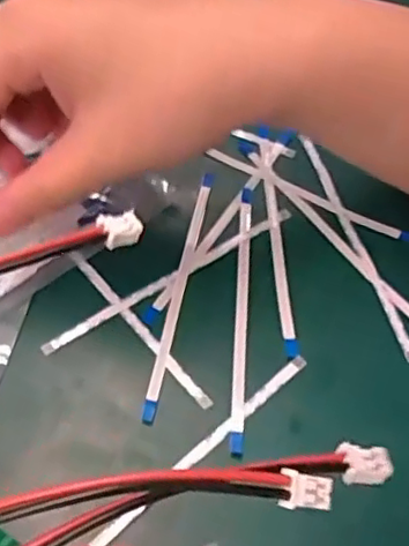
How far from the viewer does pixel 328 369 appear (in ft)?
0.885

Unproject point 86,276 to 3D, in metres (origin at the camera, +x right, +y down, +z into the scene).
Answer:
(-0.048, 0.001, 0.284)

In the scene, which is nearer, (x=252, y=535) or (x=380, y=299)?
(x=252, y=535)

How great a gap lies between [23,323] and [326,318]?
11.8 cm

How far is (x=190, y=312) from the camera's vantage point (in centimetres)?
27.9

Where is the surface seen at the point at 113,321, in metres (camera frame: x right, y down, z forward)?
(-0.035, 0.019, 0.273)

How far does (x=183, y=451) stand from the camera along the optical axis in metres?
0.248

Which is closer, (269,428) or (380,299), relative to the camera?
(269,428)

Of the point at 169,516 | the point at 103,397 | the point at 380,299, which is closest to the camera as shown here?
the point at 169,516

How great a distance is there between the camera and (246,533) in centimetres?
23.4

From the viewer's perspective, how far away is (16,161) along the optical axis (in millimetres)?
253

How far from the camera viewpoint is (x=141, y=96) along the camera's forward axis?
21.0 centimetres

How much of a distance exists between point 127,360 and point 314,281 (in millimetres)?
83

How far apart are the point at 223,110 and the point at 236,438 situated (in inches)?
4.44

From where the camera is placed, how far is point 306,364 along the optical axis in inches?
10.62

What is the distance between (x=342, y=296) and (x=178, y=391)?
77 millimetres

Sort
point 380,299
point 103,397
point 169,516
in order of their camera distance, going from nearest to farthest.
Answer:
point 169,516, point 103,397, point 380,299

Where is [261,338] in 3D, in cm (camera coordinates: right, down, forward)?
(2.2, 2.5, 27.4)

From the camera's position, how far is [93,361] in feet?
0.866

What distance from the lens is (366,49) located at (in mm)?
232

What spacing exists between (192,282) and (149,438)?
6.8 centimetres

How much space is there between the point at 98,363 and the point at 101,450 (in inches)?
1.32

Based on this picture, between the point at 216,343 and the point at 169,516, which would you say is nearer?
the point at 169,516
